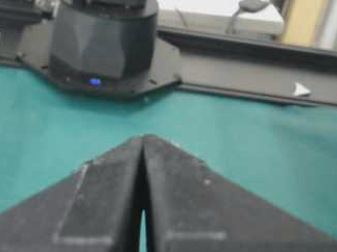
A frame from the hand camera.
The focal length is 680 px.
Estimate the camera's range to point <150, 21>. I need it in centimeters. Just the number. 75.4
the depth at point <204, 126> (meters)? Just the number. 0.747
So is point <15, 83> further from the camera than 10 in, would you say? Yes
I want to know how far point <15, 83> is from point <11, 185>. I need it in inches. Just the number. 7.7
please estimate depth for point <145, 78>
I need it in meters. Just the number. 0.783
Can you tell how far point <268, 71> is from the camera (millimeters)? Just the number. 919
